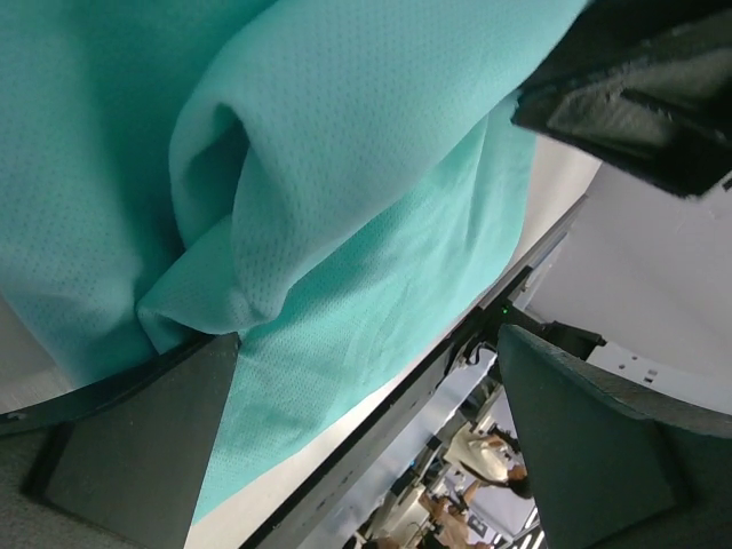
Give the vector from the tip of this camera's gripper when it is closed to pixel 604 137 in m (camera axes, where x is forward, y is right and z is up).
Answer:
(0.017, 0.090, 0.071)

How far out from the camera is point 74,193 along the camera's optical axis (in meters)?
0.085

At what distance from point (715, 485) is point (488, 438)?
321.5cm

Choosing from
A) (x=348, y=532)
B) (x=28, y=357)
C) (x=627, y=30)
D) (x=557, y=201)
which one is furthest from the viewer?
(x=348, y=532)

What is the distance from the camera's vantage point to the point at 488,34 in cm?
9.8

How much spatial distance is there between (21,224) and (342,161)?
6.0 centimetres

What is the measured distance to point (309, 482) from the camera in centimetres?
40.0

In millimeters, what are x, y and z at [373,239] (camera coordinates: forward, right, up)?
(151, 1, 14)

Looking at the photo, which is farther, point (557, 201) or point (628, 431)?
point (557, 201)

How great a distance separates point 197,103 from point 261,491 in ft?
0.902

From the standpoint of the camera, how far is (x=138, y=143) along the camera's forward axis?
92 millimetres

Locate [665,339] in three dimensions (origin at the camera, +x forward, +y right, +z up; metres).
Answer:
(0.787, 0.525, -0.102)

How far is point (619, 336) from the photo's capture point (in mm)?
847

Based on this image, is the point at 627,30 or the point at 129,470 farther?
the point at 627,30

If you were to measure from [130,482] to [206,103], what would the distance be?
7.4cm

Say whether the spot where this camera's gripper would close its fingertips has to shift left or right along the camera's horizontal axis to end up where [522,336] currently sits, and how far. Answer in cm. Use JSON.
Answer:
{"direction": "right", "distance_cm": 4.5}

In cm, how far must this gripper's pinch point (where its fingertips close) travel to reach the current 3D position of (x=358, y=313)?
1.8

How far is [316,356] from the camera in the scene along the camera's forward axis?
0.522 ft

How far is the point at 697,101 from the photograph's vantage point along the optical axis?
0.154 m

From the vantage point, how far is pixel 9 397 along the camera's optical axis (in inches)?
4.14

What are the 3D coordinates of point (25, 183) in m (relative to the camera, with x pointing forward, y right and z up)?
(0.078, -0.060, 0.017)

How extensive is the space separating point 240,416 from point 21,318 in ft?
0.257

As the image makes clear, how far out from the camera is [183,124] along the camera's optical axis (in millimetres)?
85

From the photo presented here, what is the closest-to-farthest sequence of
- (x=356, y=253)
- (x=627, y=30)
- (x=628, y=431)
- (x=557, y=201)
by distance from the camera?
(x=628, y=431)
(x=356, y=253)
(x=627, y=30)
(x=557, y=201)

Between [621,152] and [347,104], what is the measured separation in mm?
133

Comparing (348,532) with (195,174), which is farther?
(348,532)

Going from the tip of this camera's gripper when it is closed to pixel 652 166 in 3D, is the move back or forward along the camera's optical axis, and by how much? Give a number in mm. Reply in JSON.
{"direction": "forward", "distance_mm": 22}
